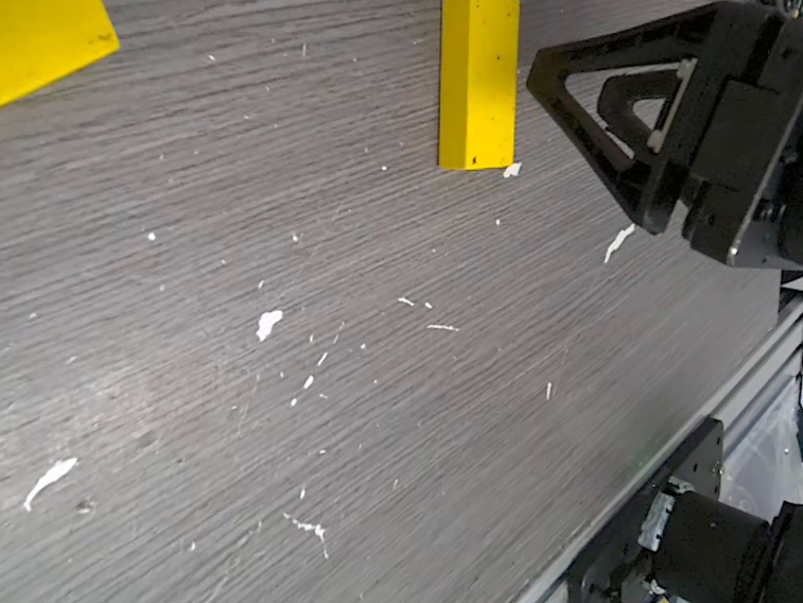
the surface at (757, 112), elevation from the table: 4 inches.
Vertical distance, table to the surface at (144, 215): 0 inches.
